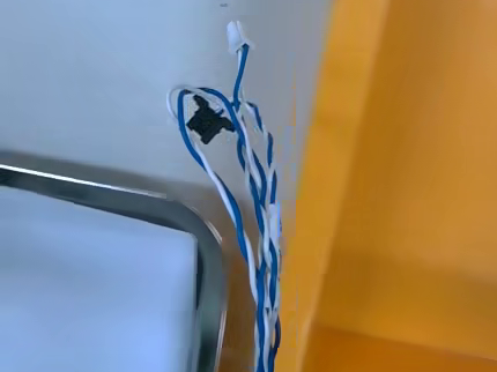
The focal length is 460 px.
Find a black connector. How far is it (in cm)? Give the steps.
Location: (205, 121)
Edges: (197, 133), (215, 111)
Span in pixels = √((215 − 197)² + (133 − 111)²) = 28 px
Actual span ≈ 1.5 cm
Distance from the camera = focal length × actual span ÷ span in pixels = 460 × 1.5 ÷ 28 = 24.6 cm
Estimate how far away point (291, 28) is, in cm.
20.5
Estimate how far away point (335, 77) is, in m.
0.15
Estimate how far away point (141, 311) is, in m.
0.26
